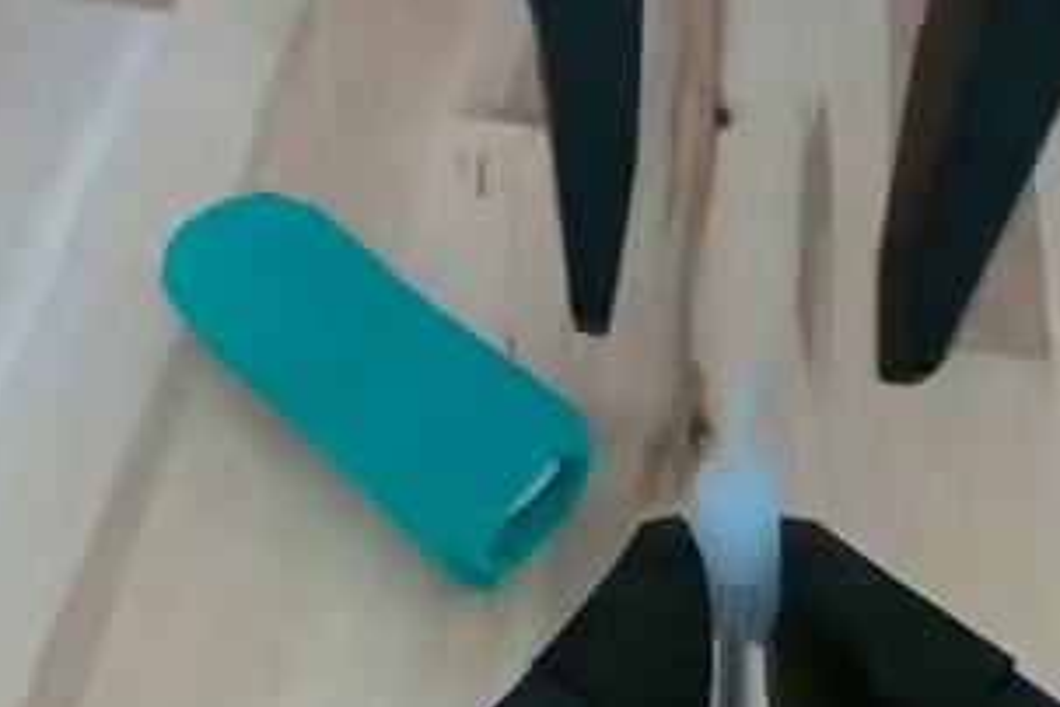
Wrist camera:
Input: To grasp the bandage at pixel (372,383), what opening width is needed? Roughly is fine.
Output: The breadth of the bandage at pixel (372,383) is about 4 cm.
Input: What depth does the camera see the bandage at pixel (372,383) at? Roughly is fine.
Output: In this image, the depth of the bandage at pixel (372,383) is roughly 25 cm.
